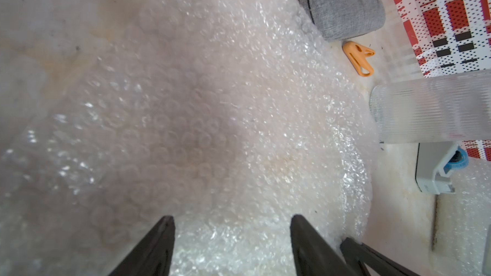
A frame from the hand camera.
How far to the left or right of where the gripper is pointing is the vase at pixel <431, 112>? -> Estimate: 0.257 m to the right.
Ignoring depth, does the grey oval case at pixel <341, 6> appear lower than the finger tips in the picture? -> No.
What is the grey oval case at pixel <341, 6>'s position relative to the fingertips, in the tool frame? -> 0.106 m to the right, 0.101 m up and 0.141 m forward to get there.
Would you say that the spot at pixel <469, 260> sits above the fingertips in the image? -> No.
